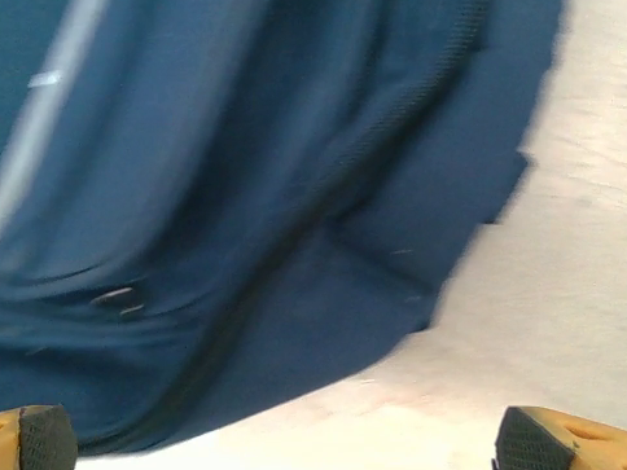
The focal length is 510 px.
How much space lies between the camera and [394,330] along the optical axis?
6.97 inches

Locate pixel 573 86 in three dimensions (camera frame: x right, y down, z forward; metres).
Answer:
(0.098, -0.056, 0.197)

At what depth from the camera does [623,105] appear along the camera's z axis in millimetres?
195

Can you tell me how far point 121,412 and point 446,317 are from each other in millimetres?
118

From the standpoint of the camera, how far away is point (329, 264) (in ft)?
0.57

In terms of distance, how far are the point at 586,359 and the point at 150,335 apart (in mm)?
151

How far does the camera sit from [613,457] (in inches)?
2.86

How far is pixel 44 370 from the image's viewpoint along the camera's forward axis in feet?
0.56

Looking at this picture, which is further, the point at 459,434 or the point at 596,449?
the point at 459,434

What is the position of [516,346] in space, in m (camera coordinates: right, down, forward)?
(0.072, 0.040, 0.182)

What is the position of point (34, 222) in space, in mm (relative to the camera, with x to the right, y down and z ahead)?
(-101, -5, 177)

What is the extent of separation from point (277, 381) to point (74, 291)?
77 mm

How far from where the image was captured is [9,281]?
17.1 centimetres

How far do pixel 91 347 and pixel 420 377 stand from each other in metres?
0.12

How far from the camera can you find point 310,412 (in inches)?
7.17

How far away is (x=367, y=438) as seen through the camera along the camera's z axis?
0.18m

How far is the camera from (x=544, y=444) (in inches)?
3.14

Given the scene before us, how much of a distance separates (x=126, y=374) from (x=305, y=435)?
67 millimetres

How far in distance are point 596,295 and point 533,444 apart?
0.396 ft

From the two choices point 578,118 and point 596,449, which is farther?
point 578,118

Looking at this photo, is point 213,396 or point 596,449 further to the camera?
point 213,396
